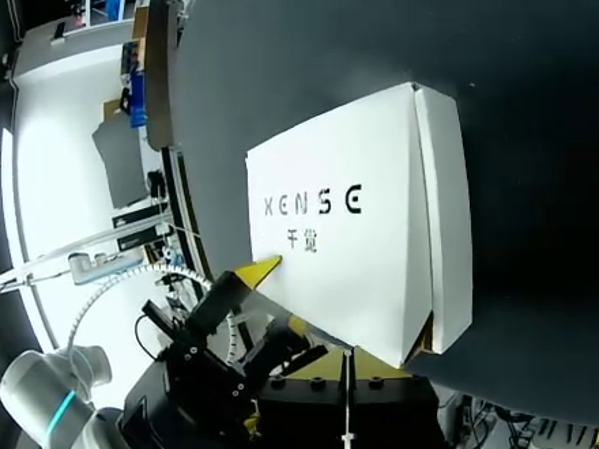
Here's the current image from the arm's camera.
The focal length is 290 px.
[INFO] the spot at pixel (379, 123) depth from viewpoint: 13 cm.
[INFO] the spot at pixel (263, 276) depth from viewpoint: 21 cm.
[INFO] the spot at pixel (192, 98) depth from viewpoint: 57 cm.
[INFO] the spot at pixel (277, 37) depth from viewpoint: 26 cm.
